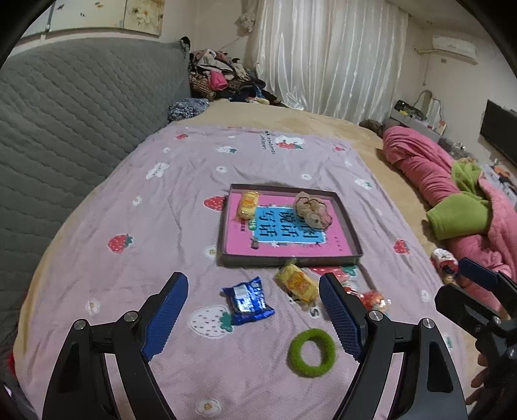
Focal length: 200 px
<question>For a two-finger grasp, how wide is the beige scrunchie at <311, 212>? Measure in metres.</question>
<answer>0.112m</answer>
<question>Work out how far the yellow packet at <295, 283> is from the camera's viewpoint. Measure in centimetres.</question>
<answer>34.1cm</answer>
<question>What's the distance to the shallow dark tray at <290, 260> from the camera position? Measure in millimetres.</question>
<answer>370mm</answer>
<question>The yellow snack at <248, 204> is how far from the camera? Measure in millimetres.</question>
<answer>477mm</answer>
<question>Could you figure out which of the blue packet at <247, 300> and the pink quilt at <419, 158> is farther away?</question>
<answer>The pink quilt</answer>
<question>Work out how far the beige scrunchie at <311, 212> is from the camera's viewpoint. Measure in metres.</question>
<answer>0.460m</answer>
